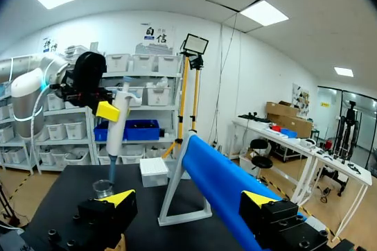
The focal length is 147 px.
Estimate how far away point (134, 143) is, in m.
2.033
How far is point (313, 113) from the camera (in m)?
3.730
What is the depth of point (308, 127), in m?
2.477
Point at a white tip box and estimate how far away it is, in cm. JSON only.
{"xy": [153, 171], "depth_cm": 54.0}
